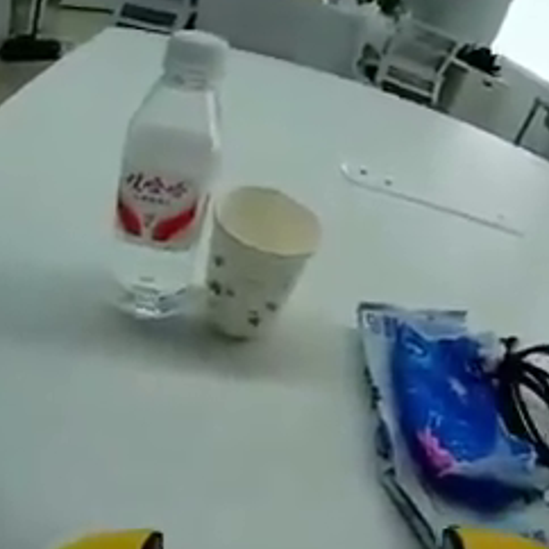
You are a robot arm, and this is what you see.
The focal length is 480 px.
will need to grip the paper cup at pixel (268, 232), how wide is it
Answer:
56 millimeters.
I'd like the real length of the paper cup at pixel (268, 232), please.
Answer:
96 millimeters.
